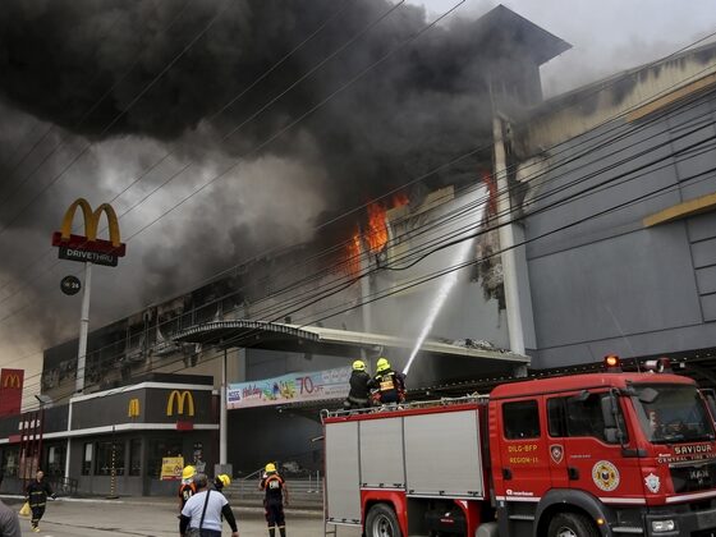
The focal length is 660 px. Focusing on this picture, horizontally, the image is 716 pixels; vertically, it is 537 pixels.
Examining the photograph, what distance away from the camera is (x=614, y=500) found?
7.65m

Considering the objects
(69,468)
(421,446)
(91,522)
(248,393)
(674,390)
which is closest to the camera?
(674,390)

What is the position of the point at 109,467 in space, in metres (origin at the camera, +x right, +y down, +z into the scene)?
(-13.14, 10.51, 34.84)

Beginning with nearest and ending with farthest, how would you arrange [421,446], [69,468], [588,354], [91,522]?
[421,446] → [91,522] → [588,354] → [69,468]

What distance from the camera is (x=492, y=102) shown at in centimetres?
2385

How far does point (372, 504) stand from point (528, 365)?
14.9 meters

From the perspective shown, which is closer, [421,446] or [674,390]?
[674,390]

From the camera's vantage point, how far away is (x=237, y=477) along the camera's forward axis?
33741 millimetres

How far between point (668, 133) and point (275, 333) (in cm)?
1415

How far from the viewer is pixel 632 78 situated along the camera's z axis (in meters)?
22.7

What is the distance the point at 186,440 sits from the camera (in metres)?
33.4

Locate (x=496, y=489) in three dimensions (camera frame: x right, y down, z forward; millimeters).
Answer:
(1876, 2984, 9011)

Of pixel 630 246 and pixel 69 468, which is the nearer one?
pixel 630 246

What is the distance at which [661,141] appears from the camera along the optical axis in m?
21.9

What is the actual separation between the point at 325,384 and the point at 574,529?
18.0m

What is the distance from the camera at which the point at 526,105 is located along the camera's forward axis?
2439 centimetres

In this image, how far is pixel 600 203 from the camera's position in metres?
23.4

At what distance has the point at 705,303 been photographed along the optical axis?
20580 mm

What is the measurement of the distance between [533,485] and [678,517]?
5.65 ft

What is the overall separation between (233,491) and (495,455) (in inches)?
882

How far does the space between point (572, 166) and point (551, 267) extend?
378 cm

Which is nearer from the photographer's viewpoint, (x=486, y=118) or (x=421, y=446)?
(x=421, y=446)

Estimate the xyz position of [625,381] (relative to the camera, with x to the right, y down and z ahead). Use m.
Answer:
(3.19, 1.35, 7.96)
